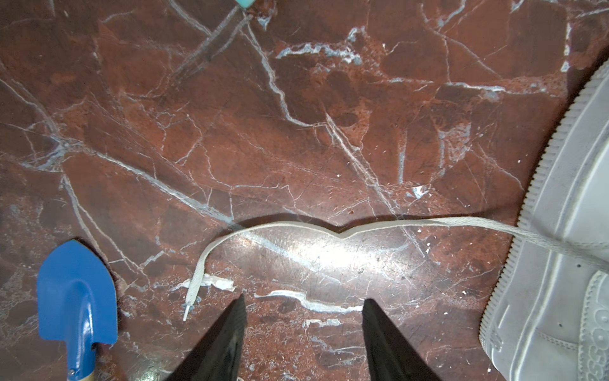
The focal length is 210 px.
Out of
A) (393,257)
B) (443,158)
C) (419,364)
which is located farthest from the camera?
(393,257)

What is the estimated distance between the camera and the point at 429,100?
0.491 feet

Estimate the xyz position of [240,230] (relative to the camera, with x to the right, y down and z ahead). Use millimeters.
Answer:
(-49, 29, 166)

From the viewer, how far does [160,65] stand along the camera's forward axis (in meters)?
0.138

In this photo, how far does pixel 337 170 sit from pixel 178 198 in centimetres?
12.4

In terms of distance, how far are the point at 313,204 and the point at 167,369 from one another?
219mm

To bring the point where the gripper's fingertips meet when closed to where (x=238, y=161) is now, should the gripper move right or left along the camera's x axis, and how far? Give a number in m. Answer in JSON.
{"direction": "left", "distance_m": 0.047}

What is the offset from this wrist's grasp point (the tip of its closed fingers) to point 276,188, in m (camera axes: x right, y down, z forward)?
(-0.020, -0.052, 0.070)

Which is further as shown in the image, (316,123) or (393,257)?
(393,257)

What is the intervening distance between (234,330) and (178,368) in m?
0.024

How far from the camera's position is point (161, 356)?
21.0 centimetres

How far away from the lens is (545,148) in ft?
0.520

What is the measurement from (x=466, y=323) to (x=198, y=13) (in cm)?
32.8

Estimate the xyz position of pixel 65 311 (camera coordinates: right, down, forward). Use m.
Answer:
(-0.204, 0.098, 0.183)

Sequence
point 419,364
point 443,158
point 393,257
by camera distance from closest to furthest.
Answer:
1. point 419,364
2. point 443,158
3. point 393,257

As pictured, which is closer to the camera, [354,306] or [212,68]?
[212,68]

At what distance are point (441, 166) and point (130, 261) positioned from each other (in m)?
0.261

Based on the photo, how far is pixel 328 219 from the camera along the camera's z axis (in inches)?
6.82

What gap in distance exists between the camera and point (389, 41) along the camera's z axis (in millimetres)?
139

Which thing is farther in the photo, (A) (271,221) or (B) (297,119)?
(A) (271,221)

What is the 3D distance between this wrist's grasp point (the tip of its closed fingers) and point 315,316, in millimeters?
124

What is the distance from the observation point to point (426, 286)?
7.70 inches

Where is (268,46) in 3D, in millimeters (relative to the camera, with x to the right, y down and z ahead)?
(-23, -86, 137)

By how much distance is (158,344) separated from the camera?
205mm

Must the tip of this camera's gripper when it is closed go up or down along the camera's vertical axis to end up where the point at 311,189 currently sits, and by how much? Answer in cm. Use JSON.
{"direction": "up", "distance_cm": 5.1}

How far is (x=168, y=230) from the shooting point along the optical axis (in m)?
0.172

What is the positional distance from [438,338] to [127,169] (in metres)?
0.312
